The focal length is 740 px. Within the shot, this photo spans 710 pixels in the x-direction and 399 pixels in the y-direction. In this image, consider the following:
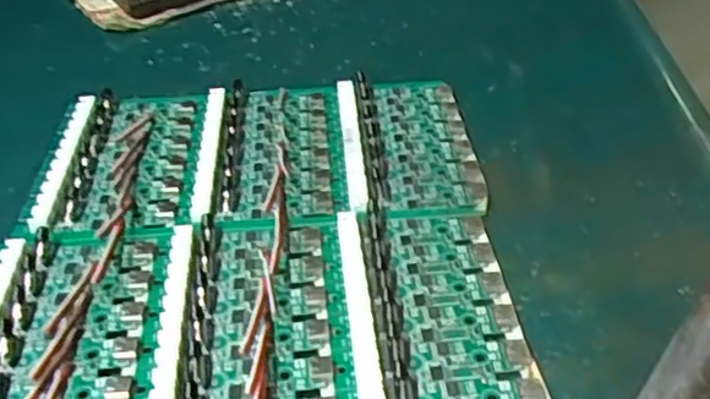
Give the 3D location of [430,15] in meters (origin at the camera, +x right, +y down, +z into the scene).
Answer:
(0.045, -0.110, 0.443)

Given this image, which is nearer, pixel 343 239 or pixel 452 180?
pixel 343 239

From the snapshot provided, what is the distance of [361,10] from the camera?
45.3 centimetres

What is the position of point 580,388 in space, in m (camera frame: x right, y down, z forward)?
(0.071, 0.060, 0.234)

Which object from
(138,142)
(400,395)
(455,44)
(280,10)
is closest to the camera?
(400,395)

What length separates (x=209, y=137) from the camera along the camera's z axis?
1.107 feet

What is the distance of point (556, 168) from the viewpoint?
12.85 inches

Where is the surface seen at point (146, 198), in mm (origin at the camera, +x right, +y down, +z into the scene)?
(-87, 0, 309)

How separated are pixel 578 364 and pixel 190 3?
1.065 ft

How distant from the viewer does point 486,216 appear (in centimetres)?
29.8

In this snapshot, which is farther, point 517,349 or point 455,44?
point 455,44

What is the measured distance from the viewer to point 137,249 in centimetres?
28.5

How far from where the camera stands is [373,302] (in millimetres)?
257

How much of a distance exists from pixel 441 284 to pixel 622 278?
0.066 metres

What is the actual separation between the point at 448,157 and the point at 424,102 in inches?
1.79

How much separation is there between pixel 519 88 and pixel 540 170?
0.232 feet

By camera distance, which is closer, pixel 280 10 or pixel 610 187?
pixel 610 187

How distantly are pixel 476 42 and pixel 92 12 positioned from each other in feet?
0.761

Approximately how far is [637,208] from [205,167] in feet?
0.593

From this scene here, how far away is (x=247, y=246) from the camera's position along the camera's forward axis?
0.943ft

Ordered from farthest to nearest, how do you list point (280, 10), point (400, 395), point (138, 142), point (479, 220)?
point (280, 10) → point (138, 142) → point (479, 220) → point (400, 395)

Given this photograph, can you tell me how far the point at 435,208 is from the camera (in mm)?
302

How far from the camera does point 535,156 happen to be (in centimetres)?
33.4
